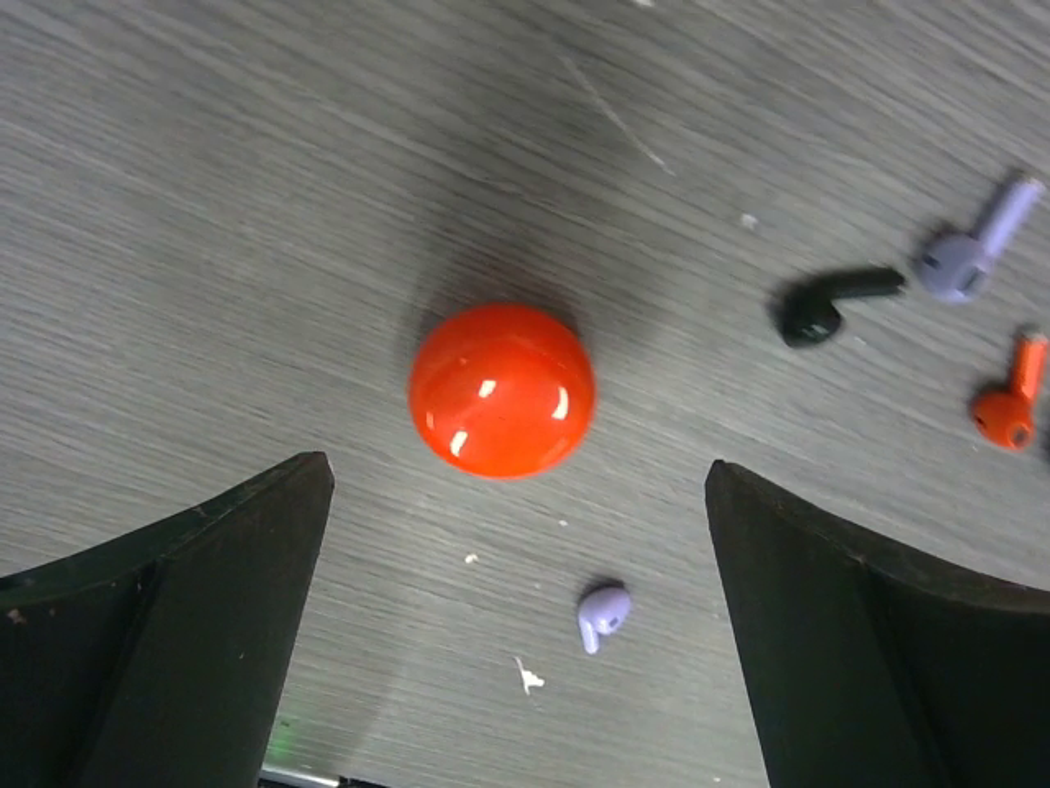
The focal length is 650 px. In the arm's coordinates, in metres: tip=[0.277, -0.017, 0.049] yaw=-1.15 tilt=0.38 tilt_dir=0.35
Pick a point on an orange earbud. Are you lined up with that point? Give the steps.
Orange earbud: pixel (1004, 419)
Spot straight below the gripper: (514, 432)
Error right in the picture ≈ 0.136 m
Error up in the picture ≈ -0.002 m
Picture right, in the arm's axes = (cos(yaw), sin(yaw)) = (cos(-1.15), sin(-1.15)) = (0.408, -0.913)
Picture up, in the arm's axes = (-sin(yaw), cos(yaw)) = (0.913, 0.408)
Move = error right * picture right + error up * picture up = 0.136 * (0.408, -0.913) + (-0.002) * (0.913, 0.408) = (0.054, -0.125) m
New position = tip + move = (0.277, -0.017) + (0.054, -0.125) = (0.331, -0.142) m
Distance to move = sqrt(0.054^2 + (-0.125)^2) = 0.136 m
Lined up (within 0.02 m)? 0.136 >= 0.02, so no
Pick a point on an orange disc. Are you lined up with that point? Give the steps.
Orange disc: pixel (501, 384)
Spot straight below the gripper: (514, 432)
Error right in the picture ≈ -0.003 m
Error up in the picture ≈ 0.015 m
Picture right, in the arm's axes = (cos(yaw), sin(yaw)) = (cos(-1.15), sin(-1.15)) = (0.408, -0.913)
Picture up, in the arm's axes = (-sin(yaw), cos(yaw)) = (0.913, 0.408)
Move = error right * picture right + error up * picture up = -0.003 * (0.408, -0.913) + 0.015 * (0.913, 0.408) = (0.012, 0.009) m
New position = tip + move = (0.277, -0.017) + (0.012, 0.009) = (0.289, -0.008) m
Distance to move = sqrt(0.012^2 + 0.009^2) = 0.015 m
Lined up (within 0.02 m)? 0.015 < 0.02, so yes
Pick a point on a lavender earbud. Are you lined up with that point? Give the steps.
Lavender earbud: pixel (602, 611)
Spot straight below the gripper: (514, 432)
Error right in the picture ≈ 0.031 m
Error up in the picture ≈ -0.081 m
Picture right, in the arm's axes = (cos(yaw), sin(yaw)) = (cos(-1.15), sin(-1.15)) = (0.408, -0.913)
Picture up, in the arm's axes = (-sin(yaw), cos(yaw)) = (0.913, 0.408)
Move = error right * picture right + error up * picture up = 0.031 * (0.408, -0.913) + (-0.081) * (0.913, 0.408) = (-0.061, -0.061) m
New position = tip + move = (0.277, -0.017) + (-0.061, -0.061) = (0.216, -0.078) m
Distance to move = sqrt((-0.061)^2 + (-0.061)^2) = 0.086 m
Lined up (within 0.02 m)? 0.086 >= 0.02, so no
